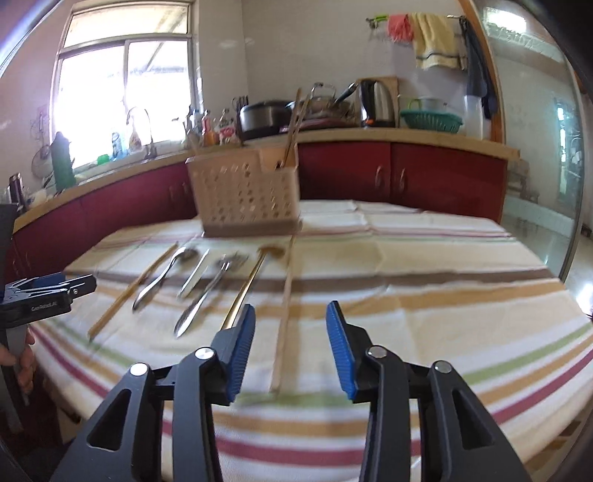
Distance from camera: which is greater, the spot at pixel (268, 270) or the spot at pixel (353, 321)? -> the spot at pixel (268, 270)
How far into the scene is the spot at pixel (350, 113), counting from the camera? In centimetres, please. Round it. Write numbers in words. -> ninety-nine centimetres
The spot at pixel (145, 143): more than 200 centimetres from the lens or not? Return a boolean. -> false
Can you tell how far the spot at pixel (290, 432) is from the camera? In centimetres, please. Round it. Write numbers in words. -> ten centimetres
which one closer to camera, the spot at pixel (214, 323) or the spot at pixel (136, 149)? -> the spot at pixel (214, 323)
